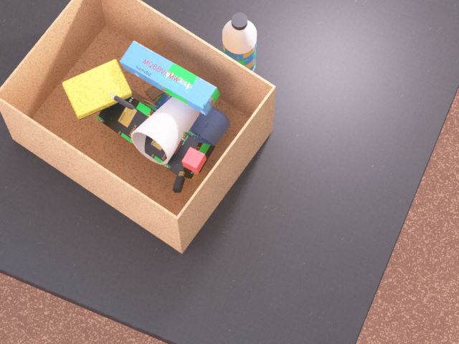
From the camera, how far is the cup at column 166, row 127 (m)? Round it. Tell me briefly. I'd estimate 2.4 m.
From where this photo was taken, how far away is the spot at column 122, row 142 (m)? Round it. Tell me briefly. That's 2.6 m.
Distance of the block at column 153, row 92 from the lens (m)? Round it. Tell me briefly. I'd say 2.5 m.
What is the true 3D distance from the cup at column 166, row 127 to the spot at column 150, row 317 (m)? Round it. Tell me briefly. Looks like 0.4 m.
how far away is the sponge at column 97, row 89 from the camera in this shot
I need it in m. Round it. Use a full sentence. The camera is 2.4 m from the sponge at column 97, row 89.
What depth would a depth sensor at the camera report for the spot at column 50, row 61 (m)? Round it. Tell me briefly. Its depth is about 2.5 m.
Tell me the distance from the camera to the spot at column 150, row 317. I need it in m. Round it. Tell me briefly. About 2.5 m.
